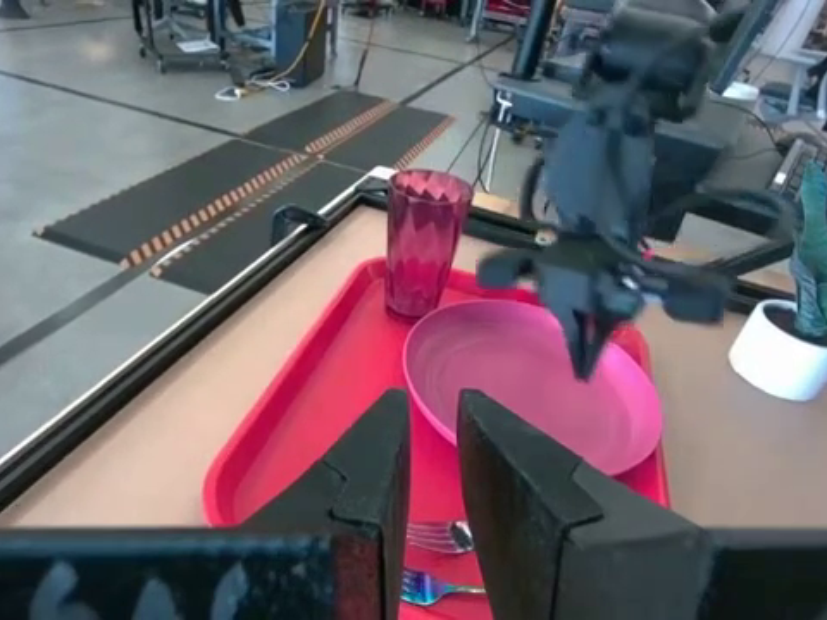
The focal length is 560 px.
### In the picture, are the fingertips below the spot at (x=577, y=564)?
no

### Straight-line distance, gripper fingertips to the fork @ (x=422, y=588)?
roughly 33.5 centimeters

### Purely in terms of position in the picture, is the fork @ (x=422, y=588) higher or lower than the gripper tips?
lower

